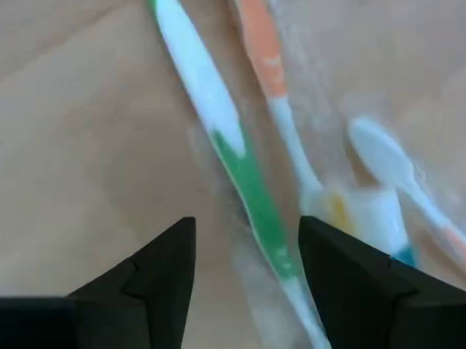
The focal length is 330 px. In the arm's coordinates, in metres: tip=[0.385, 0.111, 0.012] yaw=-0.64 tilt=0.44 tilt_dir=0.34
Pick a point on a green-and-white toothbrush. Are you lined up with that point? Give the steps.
Green-and-white toothbrush: pixel (215, 137)
Going straight down, the gripper lands at: (232, 221)
Error right in the picture ≈ -0.006 m
Error up in the picture ≈ 0.032 m
Picture right, in the arm's axes = (cos(yaw), sin(yaw)) = (cos(-0.64), sin(-0.64)) = (0.802, -0.597)
Picture up, in the arm's axes = (-sin(yaw), cos(yaw)) = (0.597, 0.802)
Move = error right · picture right + error up · picture up = -0.006 · (0.802, -0.597) + 0.032 · (0.597, 0.802) = (0.014, 0.029) m
Goal = tip + move = (0.385, 0.111) + (0.014, 0.029) = (0.399, 0.140) m
Distance to move = √(0.014² + 0.029²) = 0.032 m
Lined up (within 0.02 m)? 0.032 ≥ 0.02, so no
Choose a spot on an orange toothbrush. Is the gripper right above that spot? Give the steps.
Orange toothbrush: pixel (266, 60)
Going straight down, the gripper lands at: (232, 221)
Error right in the picture ≈ 0.014 m
Error up in the picture ≈ 0.062 m
Picture right, in the arm's axes = (cos(yaw), sin(yaw)) = (cos(-0.64), sin(-0.64)) = (0.802, -0.597)
Picture up, in the arm's axes = (-sin(yaw), cos(yaw)) = (0.597, 0.802)
Move = error right · picture right + error up · picture up = 0.014 · (0.802, -0.597) + 0.062 · (0.597, 0.802) = (0.048, 0.041) m
Goal = tip + move = (0.385, 0.111) + (0.048, 0.041) = (0.433, 0.152) m
Distance to move = √(0.048² + 0.041²) = 0.063 m
Lined up (within 0.02 m)? 0.063 ≥ 0.02, so no
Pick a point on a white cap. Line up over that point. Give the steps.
White cap: pixel (376, 216)
Going straight down, the gripper lands at: (232, 221)
Error right in the picture ≈ 0.061 m
Error up in the picture ≈ 0.000 m
Picture right, in the arm's axes = (cos(yaw), sin(yaw)) = (cos(-0.64), sin(-0.64)) = (0.802, -0.597)
Picture up, in the arm's axes = (-sin(yaw), cos(yaw)) = (0.597, 0.802)
Move = error right · picture right + error up · picture up = 0.061 · (0.802, -0.597) + 0.000 · (0.597, 0.802) = (0.049, -0.036) m
Goal = tip + move = (0.385, 0.111) + (0.049, -0.036) = (0.434, 0.075) m
Distance to move = √(0.049² + (-0.036)²) = 0.061 m
Lined up to begin with (within 0.02 m)? 0.061 ≥ 0.02, so no
